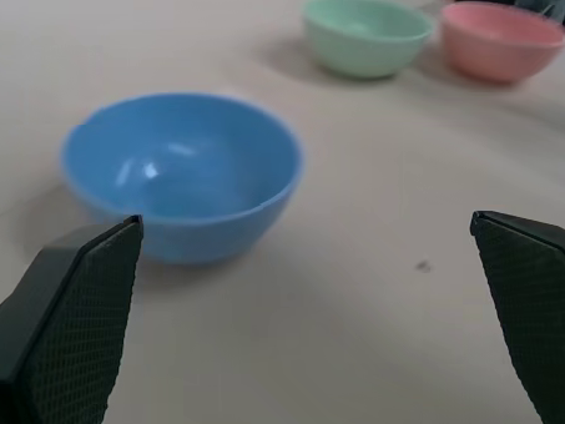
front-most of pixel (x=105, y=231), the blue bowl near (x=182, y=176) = pixel (x=105, y=231)
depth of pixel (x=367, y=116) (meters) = 0.44
